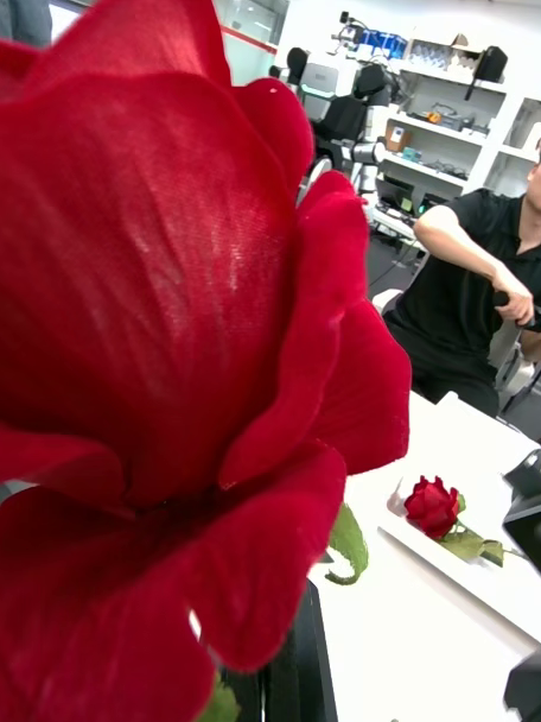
The camera's distance to point (x=395, y=525) is greater than its distance to point (x=400, y=691) by 14.9 centimetres.
The camera's distance to point (x=436, y=309) is greater than its distance to point (x=388, y=601) by 98.1 centimetres.
The camera's distance to point (x=328, y=143) is greater than its distance to point (x=440, y=667) by 154.4 centimetres.
The real-world distance between point (x=400, y=691) and point (x=328, y=143) is approximately 203.8 centimetres.
Point (x=371, y=177) appears at a camera distance of 201.2 centimetres.
The actual distance between point (x=388, y=601) and point (x=440, y=667) is close to 8.0 centimetres.
